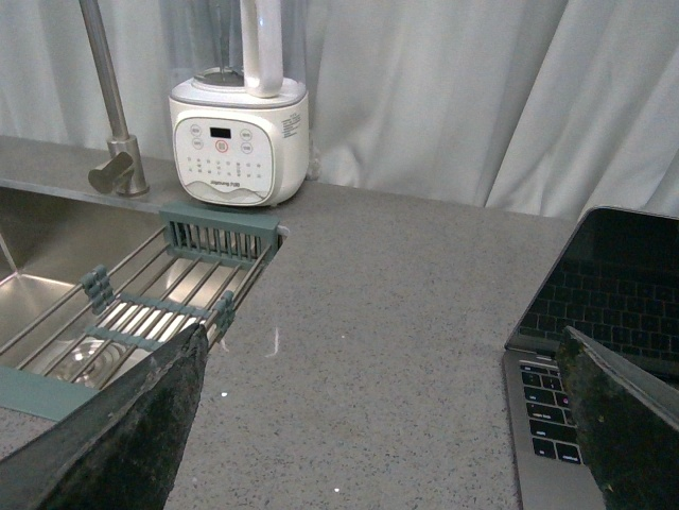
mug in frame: No
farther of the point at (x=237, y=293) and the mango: Not found
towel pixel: Can't see any towel
steel sink pixel: (x=42, y=288)
laptop (x, y): (x=594, y=319)
pixel of the drying rack: (x=181, y=288)
the tap depth from viewpoint: 0.64 m
